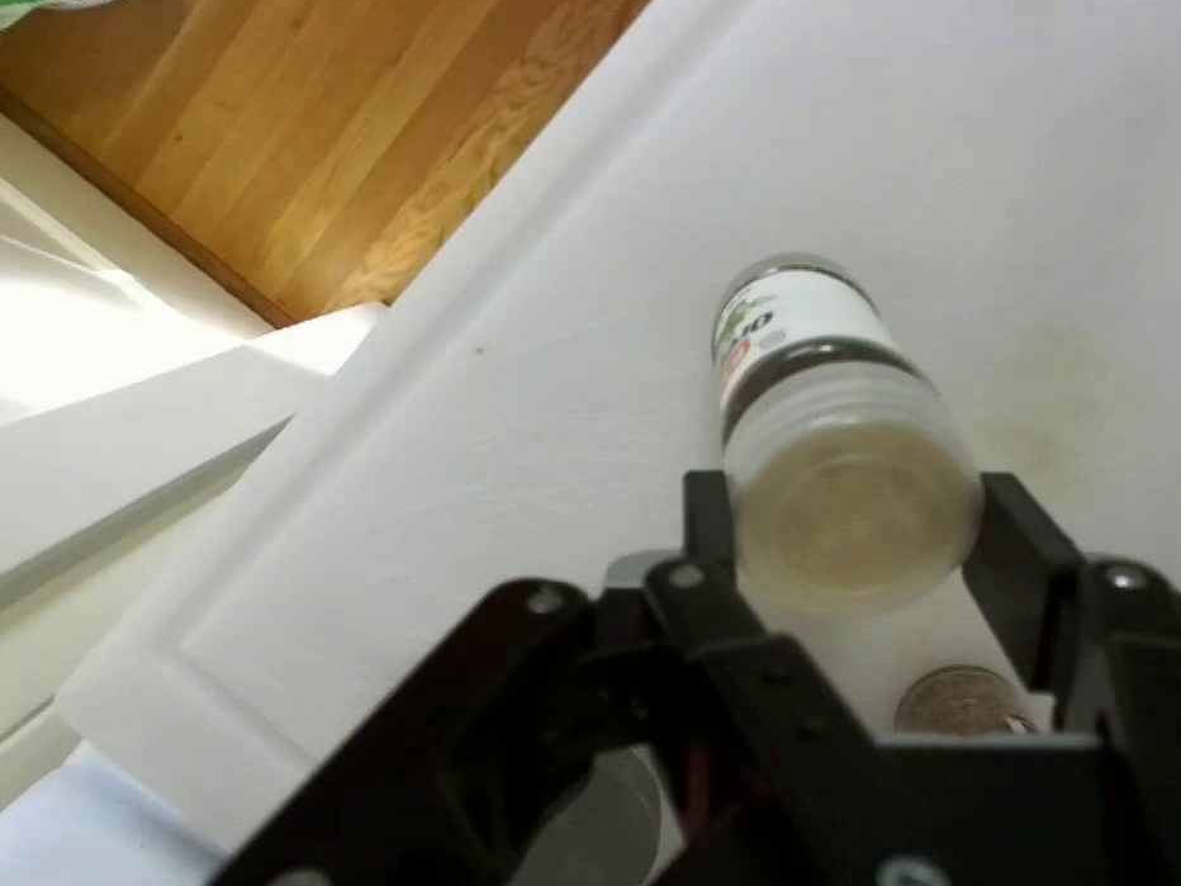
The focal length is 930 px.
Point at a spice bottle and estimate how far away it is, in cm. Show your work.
Location: (852, 474)
Edge pixels: (725, 447), (949, 417)
Span in pixels = √((949 − 725)² + (447 − 417)²) = 226 px
Physical span ≈ 4.1 cm
Distance from the camera = focal length × physical span / span in pixels = 930 × 4.1 / 226 = 16.9 cm
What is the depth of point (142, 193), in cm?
127.0
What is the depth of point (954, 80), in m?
0.265
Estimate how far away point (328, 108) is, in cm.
122.6
